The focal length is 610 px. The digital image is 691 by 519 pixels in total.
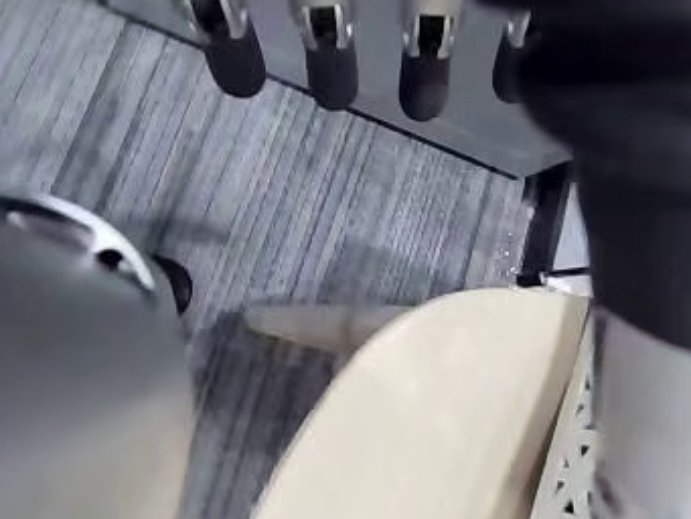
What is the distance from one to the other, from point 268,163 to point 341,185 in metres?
0.080

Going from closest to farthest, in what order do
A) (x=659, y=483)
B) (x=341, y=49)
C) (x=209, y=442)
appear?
(x=659, y=483)
(x=341, y=49)
(x=209, y=442)

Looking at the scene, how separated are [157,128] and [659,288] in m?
0.605

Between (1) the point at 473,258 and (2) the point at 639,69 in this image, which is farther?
(1) the point at 473,258

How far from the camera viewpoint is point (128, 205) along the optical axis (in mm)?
595

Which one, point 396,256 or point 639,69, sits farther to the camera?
point 396,256

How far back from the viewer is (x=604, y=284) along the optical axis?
0.221 ft

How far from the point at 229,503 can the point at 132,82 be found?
0.412 metres

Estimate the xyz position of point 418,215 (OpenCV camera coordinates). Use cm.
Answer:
(8.2, -4.8, 67.4)

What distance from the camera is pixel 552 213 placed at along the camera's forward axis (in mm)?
689

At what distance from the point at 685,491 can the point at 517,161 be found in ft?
1.930

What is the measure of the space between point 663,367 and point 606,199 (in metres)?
0.020

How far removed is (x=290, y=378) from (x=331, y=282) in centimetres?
10.3

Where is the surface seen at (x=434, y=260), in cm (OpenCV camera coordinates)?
(9.9, 0.1, 67.3)

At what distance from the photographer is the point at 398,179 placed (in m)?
0.674

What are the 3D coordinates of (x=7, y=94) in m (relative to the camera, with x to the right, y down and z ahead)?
(-0.307, -0.151, 0.581)

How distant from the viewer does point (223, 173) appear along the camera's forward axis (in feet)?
2.041

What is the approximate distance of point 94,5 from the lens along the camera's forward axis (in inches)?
24.11

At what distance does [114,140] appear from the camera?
1.966ft

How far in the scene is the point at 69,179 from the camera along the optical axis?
584mm

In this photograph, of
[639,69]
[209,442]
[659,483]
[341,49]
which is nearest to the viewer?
[639,69]

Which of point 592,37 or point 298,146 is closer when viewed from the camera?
point 592,37

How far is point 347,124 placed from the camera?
0.665 metres
